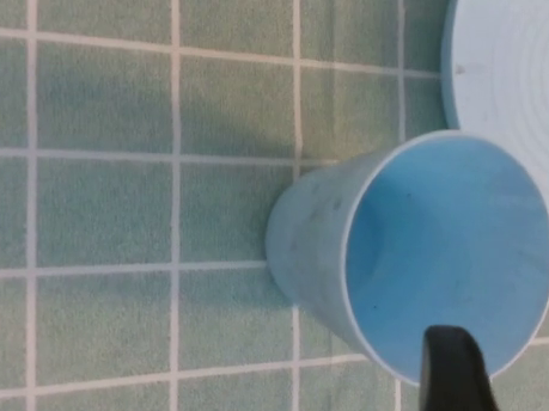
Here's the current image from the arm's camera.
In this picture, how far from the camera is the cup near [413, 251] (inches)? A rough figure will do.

11 in

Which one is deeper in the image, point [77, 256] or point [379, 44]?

Point [379, 44]

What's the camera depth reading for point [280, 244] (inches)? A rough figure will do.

10 in

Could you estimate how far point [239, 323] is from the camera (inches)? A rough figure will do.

11 in

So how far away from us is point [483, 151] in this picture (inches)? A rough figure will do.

9 in

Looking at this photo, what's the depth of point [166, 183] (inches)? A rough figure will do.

11 in

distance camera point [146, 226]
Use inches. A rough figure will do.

11 in

